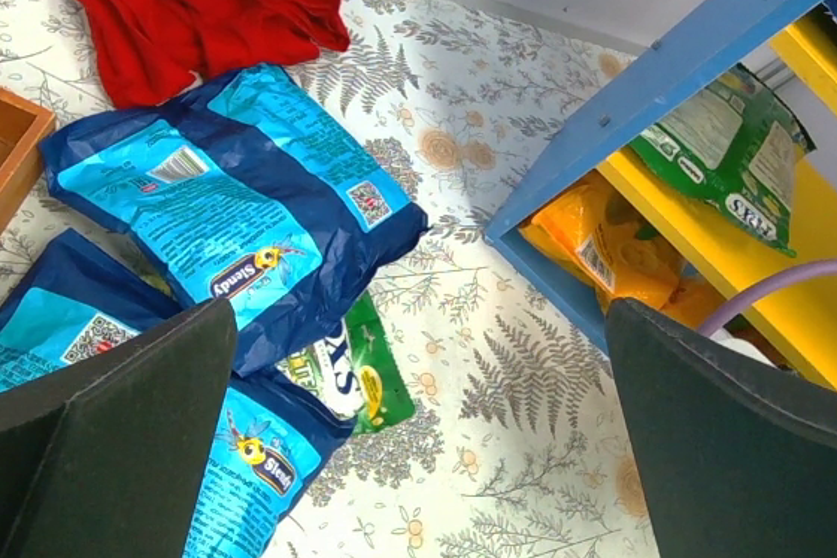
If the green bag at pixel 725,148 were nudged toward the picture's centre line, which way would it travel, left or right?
left
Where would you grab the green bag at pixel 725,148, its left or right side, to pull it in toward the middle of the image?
left
